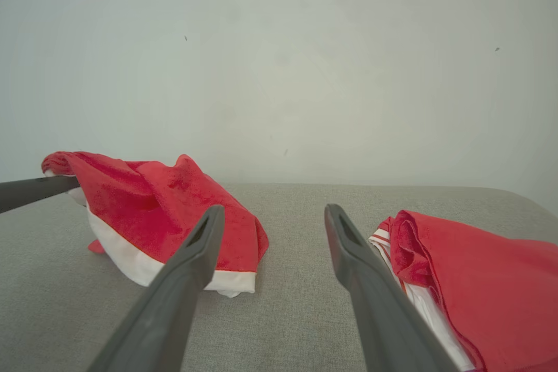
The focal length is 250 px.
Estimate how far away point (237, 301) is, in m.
0.252
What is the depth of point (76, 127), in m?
0.628
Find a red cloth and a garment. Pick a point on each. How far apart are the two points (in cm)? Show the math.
Red cloth: at (524, 303), depth ≈ 20.2 cm
Garment: at (148, 199), depth ≈ 20.5 cm
Difference in the image plane ≈ 32.3 cm
Depth difference = 20.5 − 20.2 = 0.3 cm
Straight-line distance = √(difference in the image plane² + depth difference²) = √(32.3² + 0.3²) = 32.3 cm
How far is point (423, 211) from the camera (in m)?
0.361
